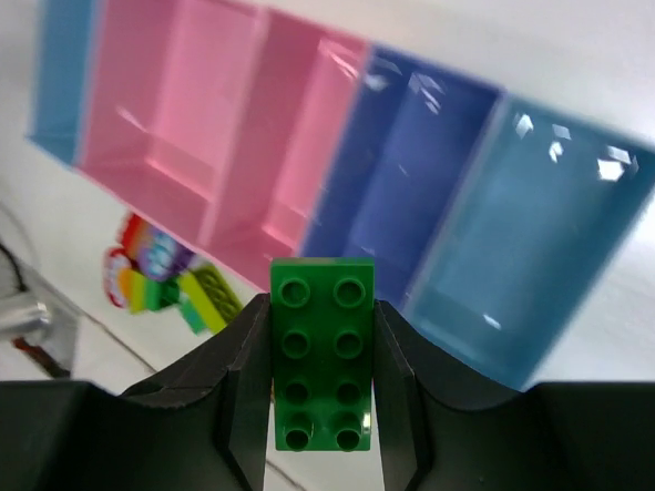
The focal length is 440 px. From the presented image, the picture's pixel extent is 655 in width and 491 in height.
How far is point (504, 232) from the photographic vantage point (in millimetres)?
274

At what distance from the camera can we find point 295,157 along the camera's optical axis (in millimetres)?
341

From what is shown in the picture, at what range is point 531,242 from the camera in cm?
26.7

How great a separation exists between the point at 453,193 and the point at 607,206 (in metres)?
0.087

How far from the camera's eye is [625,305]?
25.1 centimetres

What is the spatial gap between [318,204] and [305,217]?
0.290 ft

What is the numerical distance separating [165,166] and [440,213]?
26.4 cm

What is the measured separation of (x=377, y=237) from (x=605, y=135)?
6.00 inches

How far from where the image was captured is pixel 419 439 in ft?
0.229

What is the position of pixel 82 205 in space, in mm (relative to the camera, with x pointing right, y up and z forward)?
(-276, 45, 490)

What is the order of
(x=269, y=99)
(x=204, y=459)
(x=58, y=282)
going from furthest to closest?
(x=58, y=282) > (x=269, y=99) > (x=204, y=459)

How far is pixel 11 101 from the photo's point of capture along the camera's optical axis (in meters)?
0.525

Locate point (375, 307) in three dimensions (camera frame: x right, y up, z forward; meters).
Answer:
(0.014, -0.019, 0.132)

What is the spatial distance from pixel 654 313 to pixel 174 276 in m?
0.368

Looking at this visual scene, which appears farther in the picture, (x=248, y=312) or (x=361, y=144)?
(x=361, y=144)

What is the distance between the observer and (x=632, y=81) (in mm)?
233

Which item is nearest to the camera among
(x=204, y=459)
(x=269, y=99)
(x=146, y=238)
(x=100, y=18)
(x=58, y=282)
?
(x=204, y=459)

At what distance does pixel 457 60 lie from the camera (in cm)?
27.4

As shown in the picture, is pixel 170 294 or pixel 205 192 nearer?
pixel 205 192

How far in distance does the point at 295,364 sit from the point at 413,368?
5.5 centimetres

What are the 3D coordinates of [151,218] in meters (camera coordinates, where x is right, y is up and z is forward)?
(-0.132, 0.020, 0.327)

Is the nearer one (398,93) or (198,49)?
(398,93)

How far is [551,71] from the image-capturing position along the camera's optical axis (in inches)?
9.85
